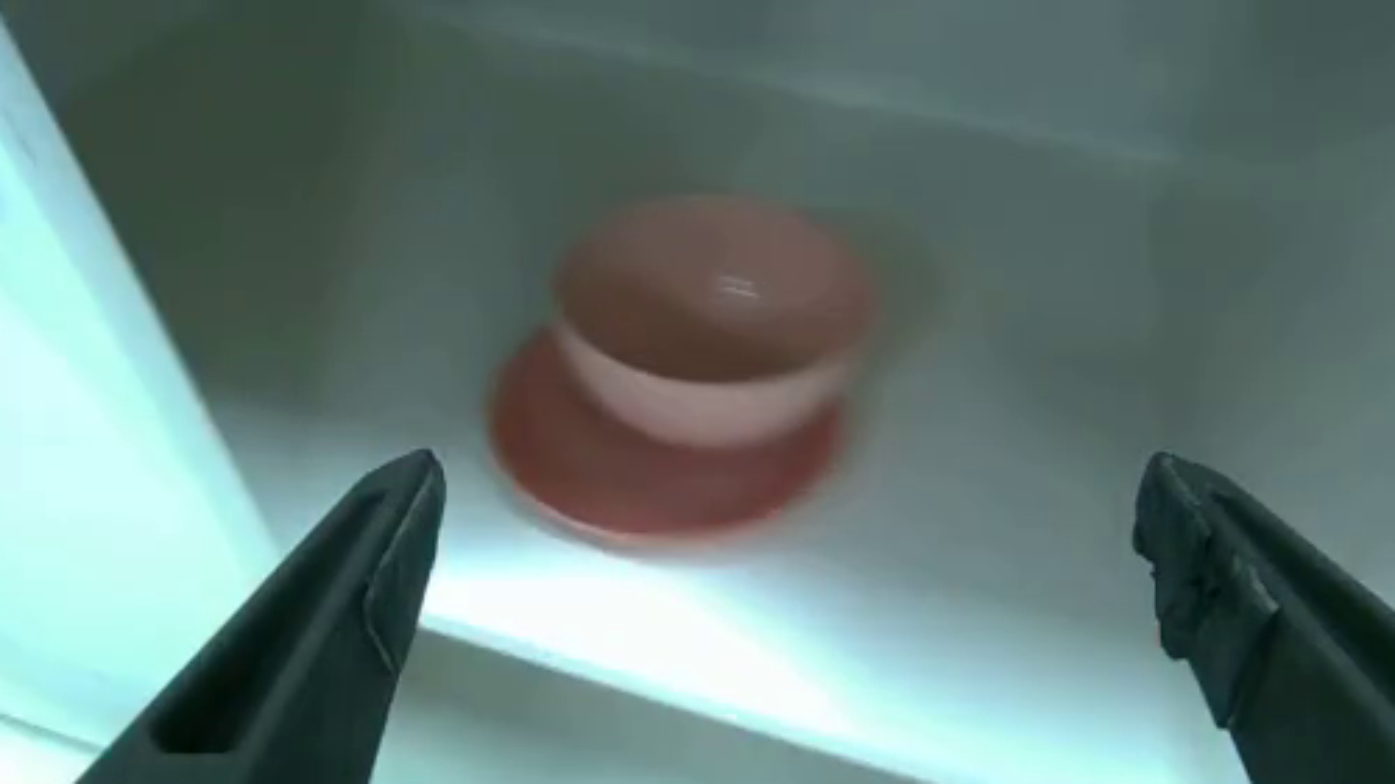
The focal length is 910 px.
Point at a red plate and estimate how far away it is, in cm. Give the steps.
Position in the image: (634, 489)
Endpoints: (492, 416), (803, 494)
Apparent span = sqrt((803 - 492)^2 + (494 - 416)^2) = 321 px
Physical span ≈ 14.1 cm
Depth = focal length * physical span / apparent span = 910 * 14.1 / 321 = 40.0 cm
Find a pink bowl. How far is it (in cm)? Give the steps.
Position in the image: (715, 297)
Endpoints: (562, 320), (869, 320)
Apparent span = 869 - 562 = 307 px
Physical span ≈ 13.5 cm
Depth = focal length * physical span / apparent span = 910 * 13.5 / 307 = 40.0 cm
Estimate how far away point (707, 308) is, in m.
0.43
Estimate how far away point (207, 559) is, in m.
0.37
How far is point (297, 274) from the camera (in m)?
0.48
